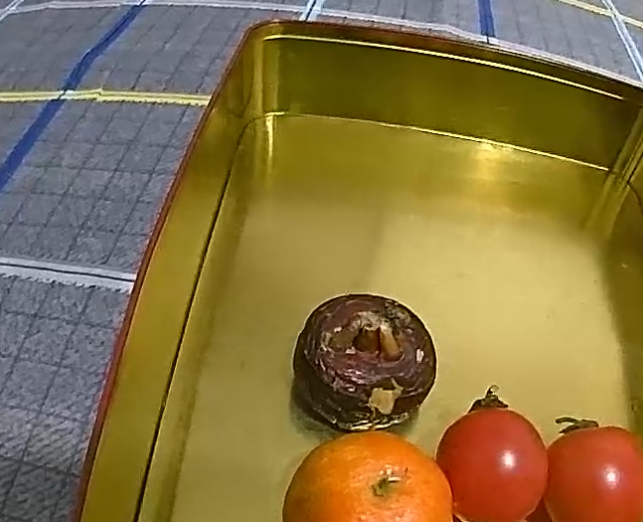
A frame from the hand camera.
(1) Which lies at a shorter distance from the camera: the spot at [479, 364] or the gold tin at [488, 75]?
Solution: The spot at [479, 364]
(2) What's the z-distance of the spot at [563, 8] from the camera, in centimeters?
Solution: About 39.1 centimeters
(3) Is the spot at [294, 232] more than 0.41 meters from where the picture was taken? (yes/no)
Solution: No
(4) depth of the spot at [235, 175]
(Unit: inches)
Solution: About 9.0 inches
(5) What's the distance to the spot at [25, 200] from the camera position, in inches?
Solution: About 9.0 inches
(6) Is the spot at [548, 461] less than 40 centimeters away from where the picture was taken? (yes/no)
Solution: Yes
